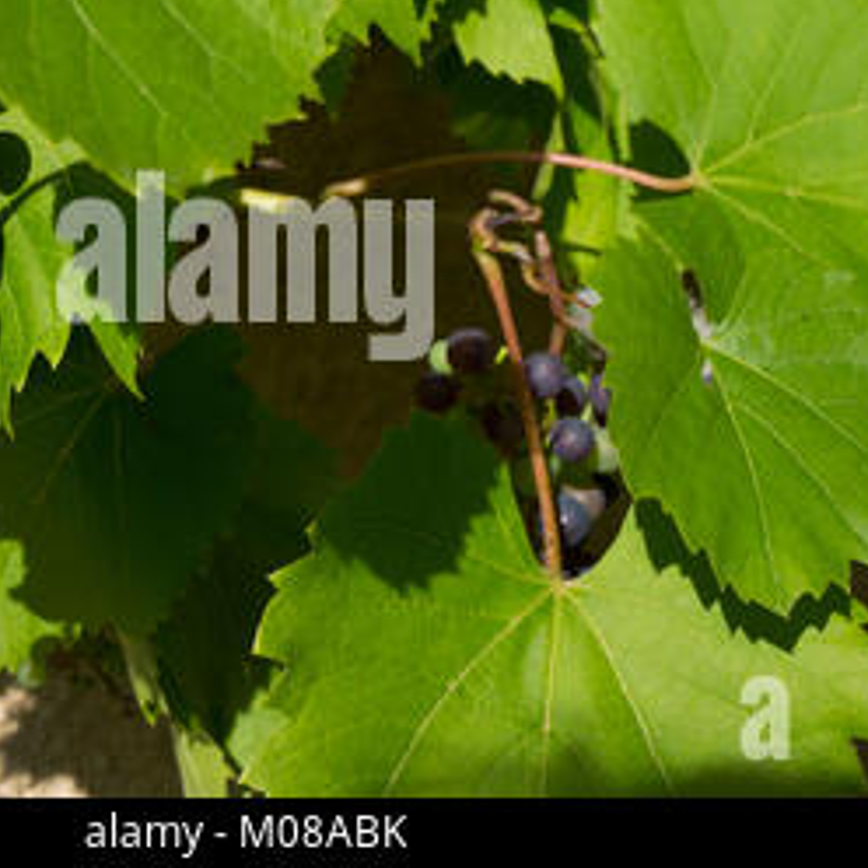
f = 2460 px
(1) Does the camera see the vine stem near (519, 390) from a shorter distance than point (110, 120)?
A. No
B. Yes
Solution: A
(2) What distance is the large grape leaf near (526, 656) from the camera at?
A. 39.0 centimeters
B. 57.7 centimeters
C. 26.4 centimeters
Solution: B
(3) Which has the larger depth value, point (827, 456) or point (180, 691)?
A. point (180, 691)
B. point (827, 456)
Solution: A
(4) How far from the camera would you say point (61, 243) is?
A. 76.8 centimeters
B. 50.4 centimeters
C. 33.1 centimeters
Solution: B
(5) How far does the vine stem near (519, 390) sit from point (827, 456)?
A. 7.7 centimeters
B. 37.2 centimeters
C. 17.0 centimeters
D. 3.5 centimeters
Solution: A
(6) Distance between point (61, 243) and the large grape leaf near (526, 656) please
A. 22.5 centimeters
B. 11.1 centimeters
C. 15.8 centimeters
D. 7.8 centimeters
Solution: C
